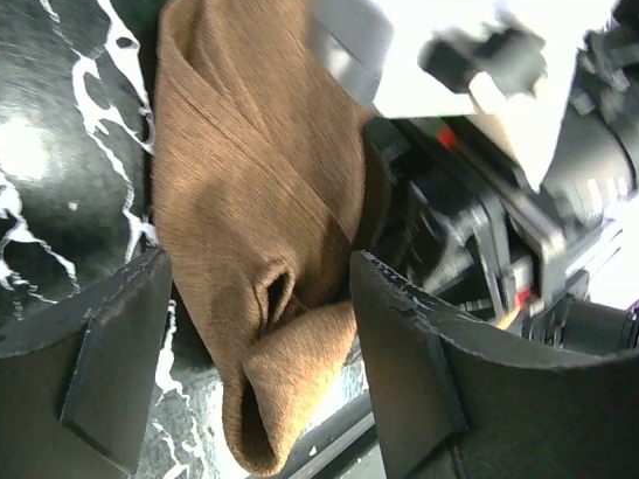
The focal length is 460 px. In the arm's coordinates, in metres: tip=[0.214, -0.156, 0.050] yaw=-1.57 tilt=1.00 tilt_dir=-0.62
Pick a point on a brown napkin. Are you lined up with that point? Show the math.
Brown napkin: at (261, 166)
Going straight down, the gripper lands at: (202, 244)
Error right in the picture ~ 0.028 m
Error up in the picture ~ 0.030 m
Picture right, in the arm's axes = (cos(yaw), sin(yaw)) = (cos(-1.57), sin(-1.57)) = (0.001, -1.000)
Picture up, in the arm's axes = (-sin(yaw), cos(yaw)) = (1.000, 0.001)
Move = error right * picture right + error up * picture up = 0.028 * (0.001, -1.000) + 0.030 * (1.000, 0.001) = (0.030, -0.028) m
New position = tip + move = (0.214, -0.156) + (0.030, -0.028) = (0.244, -0.184) m
Length of the move = sqrt(0.030**2 + (-0.028)**2) = 0.041 m
Lined up (within 0.02 m)? 0.041 >= 0.02, so no
